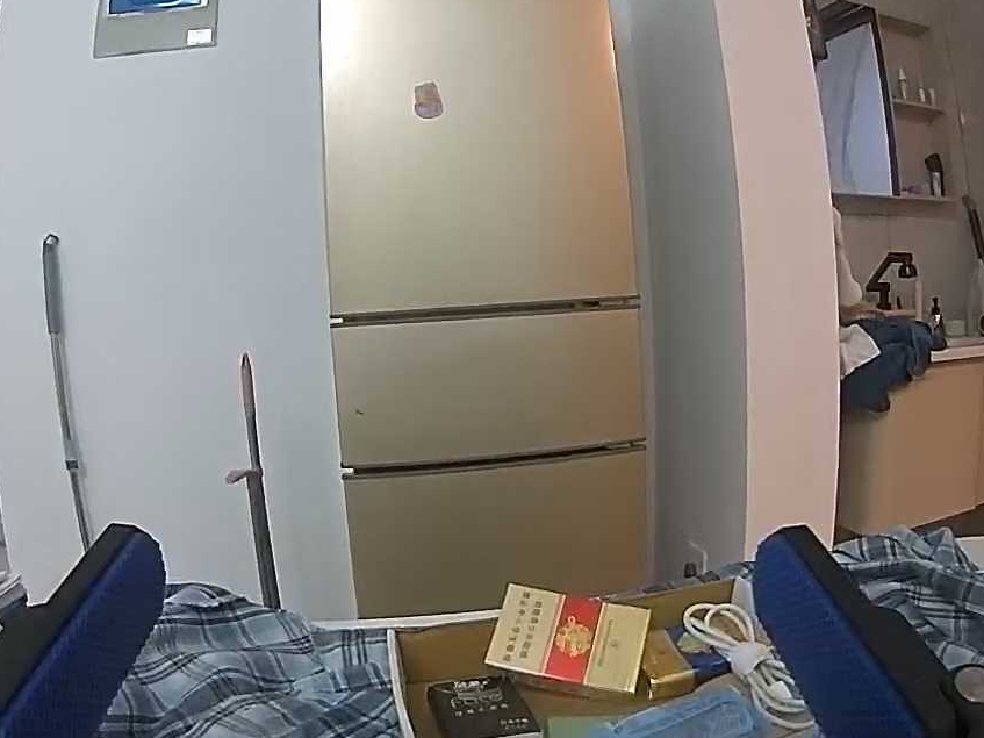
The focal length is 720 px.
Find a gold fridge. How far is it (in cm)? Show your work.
Location: (475, 159)
Endpoints: (329, 248), (632, 234)
Size in pixels = sqrt((632 - 329)^2 + (248 - 234)^2) = 303 px
True size: about 51.9 cm
Distance from the camera = focal length * true size / size in pixels = 720 * 51.9 / 303 = 123.3 cm
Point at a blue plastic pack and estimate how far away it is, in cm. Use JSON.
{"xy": [702, 726], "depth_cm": 28.1}
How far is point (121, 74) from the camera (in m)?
1.578
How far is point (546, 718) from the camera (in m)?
0.360
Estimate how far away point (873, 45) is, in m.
1.853
